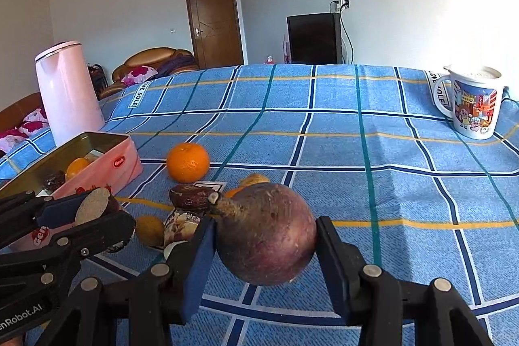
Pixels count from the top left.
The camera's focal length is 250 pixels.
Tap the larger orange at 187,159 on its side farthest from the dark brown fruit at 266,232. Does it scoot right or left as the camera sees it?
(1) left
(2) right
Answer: 2
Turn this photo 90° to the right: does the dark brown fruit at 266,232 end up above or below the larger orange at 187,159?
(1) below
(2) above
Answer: 1
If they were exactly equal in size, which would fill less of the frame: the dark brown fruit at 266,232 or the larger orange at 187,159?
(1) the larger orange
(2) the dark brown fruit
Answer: 1
